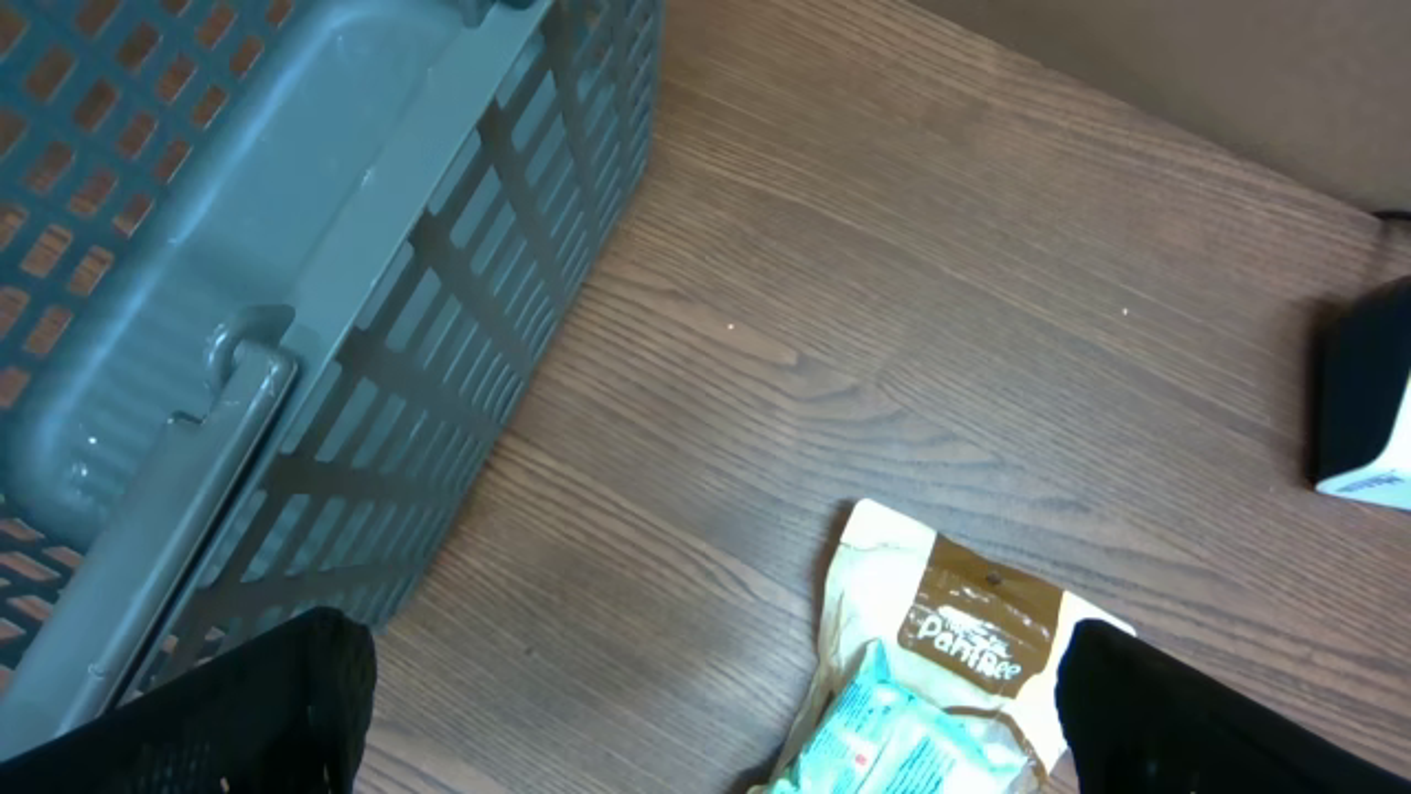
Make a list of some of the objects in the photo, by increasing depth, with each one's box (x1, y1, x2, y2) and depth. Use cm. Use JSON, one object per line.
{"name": "teal plastic packet", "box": [765, 642, 1030, 794], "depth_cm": 33.1}
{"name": "brown and white snack bag", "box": [776, 501, 1133, 794], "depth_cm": 35.0}
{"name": "blue plastic basket", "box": [0, 0, 661, 759], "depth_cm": 40.9}

